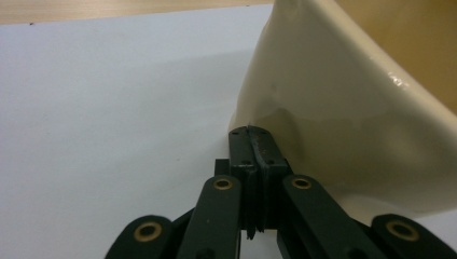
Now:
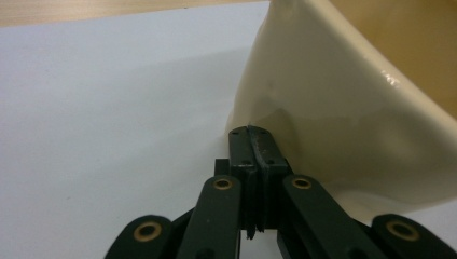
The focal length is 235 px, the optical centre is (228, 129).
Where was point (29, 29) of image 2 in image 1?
[122, 19]
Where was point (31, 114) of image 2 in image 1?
[136, 90]
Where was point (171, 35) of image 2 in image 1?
[239, 29]
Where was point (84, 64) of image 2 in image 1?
[170, 50]
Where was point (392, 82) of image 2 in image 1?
moved
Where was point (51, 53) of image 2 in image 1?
[142, 40]
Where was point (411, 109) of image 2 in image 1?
moved
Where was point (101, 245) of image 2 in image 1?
hidden
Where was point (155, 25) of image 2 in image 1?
[224, 20]
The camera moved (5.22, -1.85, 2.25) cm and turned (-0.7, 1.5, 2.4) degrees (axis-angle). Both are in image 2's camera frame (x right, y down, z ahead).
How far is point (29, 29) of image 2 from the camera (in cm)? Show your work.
Match in image 1: (122, 19)
Lens distortion: small
Without the rotation = (122, 19) rotated by (0.7, -1.5, -2.4) degrees = (109, 19)
Shift in x = 109 - 29 = 80 px
Pixels from centre = 109 - 228 = -119 px
Depth = (focal length * move right - pixels from centre * move ahead) / shift = (235 * 5.22 - (-119) * 2.25) / 80 = (1226.7 - (-267.75)) / 80 = 1494.45 / 80 = 18.7 cm
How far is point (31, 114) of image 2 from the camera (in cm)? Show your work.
Match in image 1: (136, 90)
Lens distortion: small
Without the rotation = (136, 90) rotated by (0.7, -1.5, -2.4) degrees = (127, 91)
Shift in x = 127 - 31 = 96 px
Pixels from centre = 127 - 228 = -101 px
Depth = (focal length * move right - pixels from centre * move ahead) / shift = (235 * 5.22 - (-101) * 2.25) / 96 = (1226.7 - (-227.25)) / 96 = 1453.95 / 96 = 15.1 cm
